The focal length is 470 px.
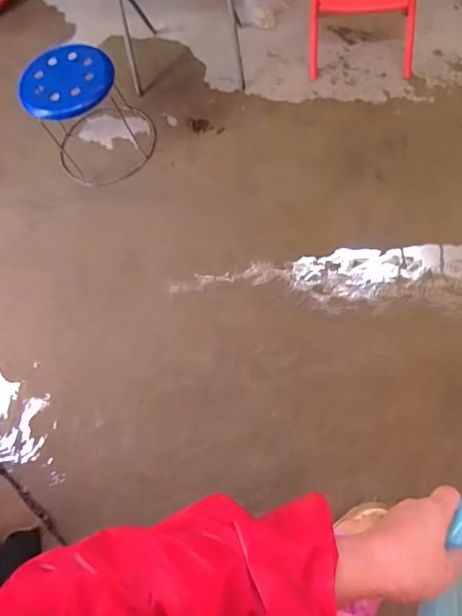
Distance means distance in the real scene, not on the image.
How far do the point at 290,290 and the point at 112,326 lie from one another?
522 mm

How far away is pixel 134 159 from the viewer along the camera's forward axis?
63.66 inches

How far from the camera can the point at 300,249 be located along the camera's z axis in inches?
56.31

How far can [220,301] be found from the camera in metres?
1.368

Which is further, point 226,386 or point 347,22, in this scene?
point 347,22

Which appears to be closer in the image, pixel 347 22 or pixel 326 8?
pixel 326 8

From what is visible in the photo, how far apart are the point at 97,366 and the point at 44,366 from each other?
0.158 meters

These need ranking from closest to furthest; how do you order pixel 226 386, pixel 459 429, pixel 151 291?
pixel 459 429, pixel 226 386, pixel 151 291

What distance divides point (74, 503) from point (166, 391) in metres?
0.353

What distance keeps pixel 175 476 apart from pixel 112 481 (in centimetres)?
16.1

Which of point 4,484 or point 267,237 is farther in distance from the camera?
point 267,237

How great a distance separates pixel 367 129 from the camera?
1.509 meters

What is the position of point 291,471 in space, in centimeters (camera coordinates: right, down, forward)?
(16.6, 44.0, 125.2)

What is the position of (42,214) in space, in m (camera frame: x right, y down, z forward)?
(-0.573, -0.291, 1.550)

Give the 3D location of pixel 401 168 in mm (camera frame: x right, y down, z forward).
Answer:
(540, -442, 1421)

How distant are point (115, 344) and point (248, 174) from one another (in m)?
0.687

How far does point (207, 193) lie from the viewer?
1545 mm

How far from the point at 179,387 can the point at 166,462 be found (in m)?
0.196

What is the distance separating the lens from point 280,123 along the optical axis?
159.7 centimetres

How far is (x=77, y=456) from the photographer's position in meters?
1.307

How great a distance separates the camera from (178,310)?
54.55 inches

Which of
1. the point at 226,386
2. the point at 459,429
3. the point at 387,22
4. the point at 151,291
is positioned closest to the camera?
the point at 459,429

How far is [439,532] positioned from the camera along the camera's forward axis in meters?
0.341
